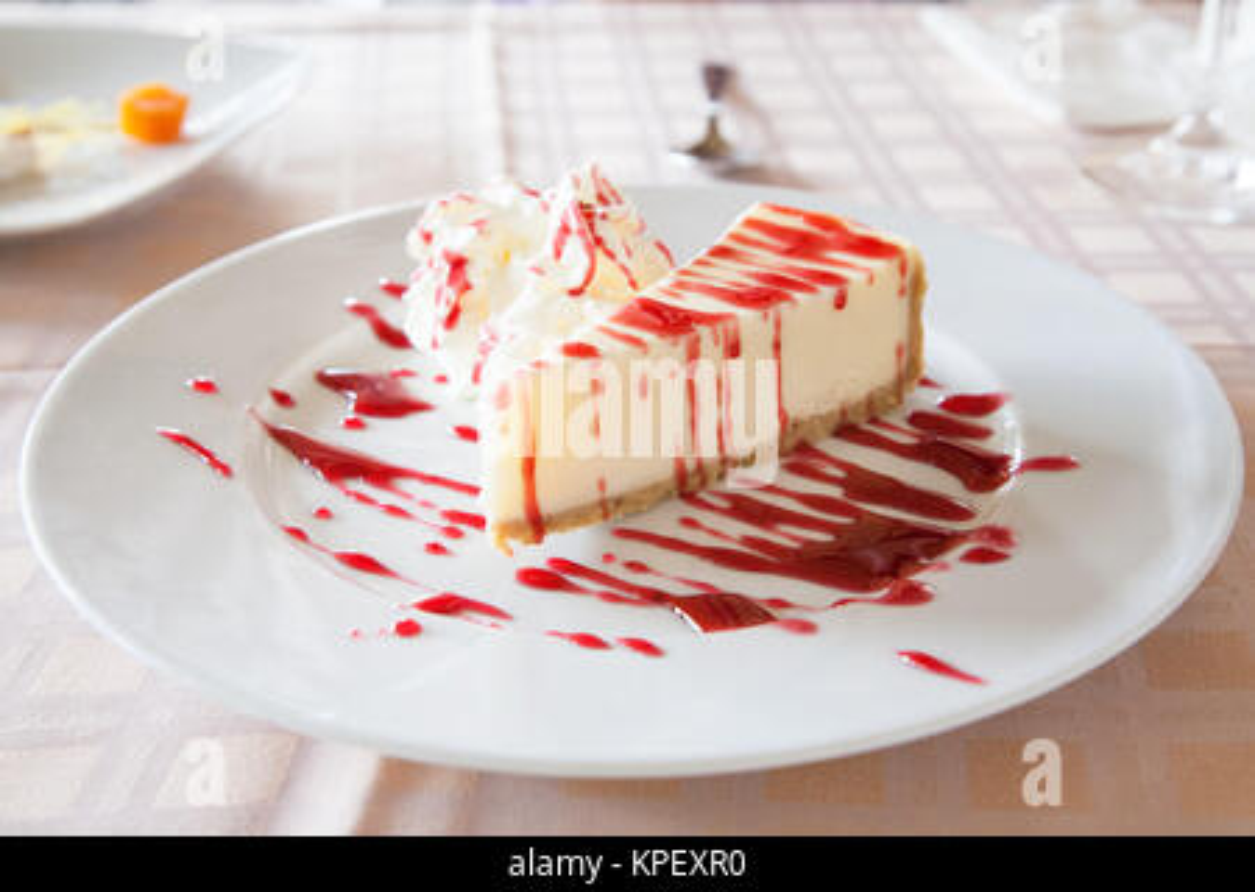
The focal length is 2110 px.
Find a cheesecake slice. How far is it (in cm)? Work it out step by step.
Pixel: (704, 372)
Endpoints: (486, 478), (921, 266)
Size in pixels = sqrt((921 - 486)^2 + (478 - 266)^2) = 484 px
True size: about 11.2 cm
Distance = focal length * true size / size in pixels = 2110 * 11.2 / 484 = 48.8 cm
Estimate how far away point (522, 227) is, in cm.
52.7
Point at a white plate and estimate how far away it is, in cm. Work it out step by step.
Pixel: (550, 689)
Endpoints: (32, 522), (1228, 522)
Size in pixels = 1228 - 32 = 1196 px
True size: about 24.4 cm
Distance = focal length * true size / size in pixels = 2110 * 24.4 / 1196 = 43.0 cm
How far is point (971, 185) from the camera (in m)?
0.631
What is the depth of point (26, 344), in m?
0.538
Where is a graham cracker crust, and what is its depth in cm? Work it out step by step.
Pixel: (718, 469)
Endpoints: (500, 547), (918, 358)
Size in pixels = sqrt((918 - 500)^2 + (547 - 358)^2) = 459 px
True size: about 11.1 cm
Distance = focal length * true size / size in pixels = 2110 * 11.1 / 459 = 51.0 cm
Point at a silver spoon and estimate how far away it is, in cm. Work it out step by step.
Pixel: (712, 137)
Endpoints: (712, 171), (718, 62)
Size in pixels = sqrt((718 - 712)^2 + (171 - 62)^2) = 109 px
True size: about 3.3 cm
Distance = focal length * true size / size in pixels = 2110 * 3.3 / 109 = 63.9 cm
